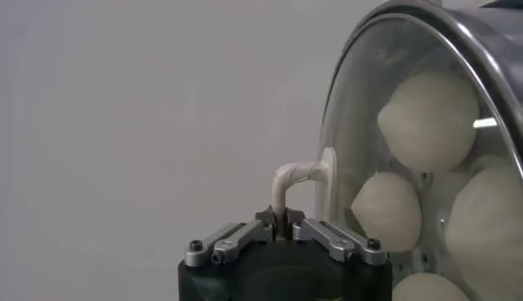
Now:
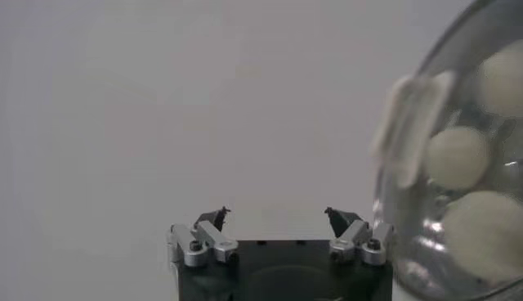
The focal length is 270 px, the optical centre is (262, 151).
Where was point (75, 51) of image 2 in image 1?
out of view
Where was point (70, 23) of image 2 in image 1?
out of view
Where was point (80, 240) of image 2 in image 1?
out of view
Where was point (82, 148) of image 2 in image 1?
out of view
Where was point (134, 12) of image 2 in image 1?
out of view
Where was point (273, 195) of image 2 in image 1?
hidden
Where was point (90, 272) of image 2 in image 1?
out of view
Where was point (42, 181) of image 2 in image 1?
out of view
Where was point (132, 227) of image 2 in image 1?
out of view
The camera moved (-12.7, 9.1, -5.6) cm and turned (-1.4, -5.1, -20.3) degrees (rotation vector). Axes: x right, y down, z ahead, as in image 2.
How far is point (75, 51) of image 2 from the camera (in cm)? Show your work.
Match in image 1: out of view, so can't triangulate
Estimated depth ≈ 52.8 cm
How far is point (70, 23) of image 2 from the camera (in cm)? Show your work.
Match in image 1: out of view, so can't triangulate
Estimated depth ≈ 52.8 cm
